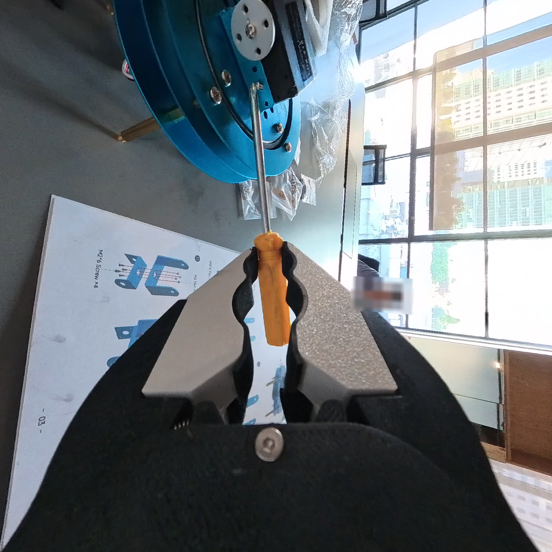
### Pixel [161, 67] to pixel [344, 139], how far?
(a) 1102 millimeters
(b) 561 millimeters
b

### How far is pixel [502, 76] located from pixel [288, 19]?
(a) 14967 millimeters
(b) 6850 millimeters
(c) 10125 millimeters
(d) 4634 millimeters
d

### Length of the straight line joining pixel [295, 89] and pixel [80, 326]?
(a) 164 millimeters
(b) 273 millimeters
a

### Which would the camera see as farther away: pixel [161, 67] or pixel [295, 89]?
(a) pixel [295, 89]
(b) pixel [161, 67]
a

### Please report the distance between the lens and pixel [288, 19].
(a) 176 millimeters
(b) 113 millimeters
b

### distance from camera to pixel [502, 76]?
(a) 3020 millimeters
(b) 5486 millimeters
a

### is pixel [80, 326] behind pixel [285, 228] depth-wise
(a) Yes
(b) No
b

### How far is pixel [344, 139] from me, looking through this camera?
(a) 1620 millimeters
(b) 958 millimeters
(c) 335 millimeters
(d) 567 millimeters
d

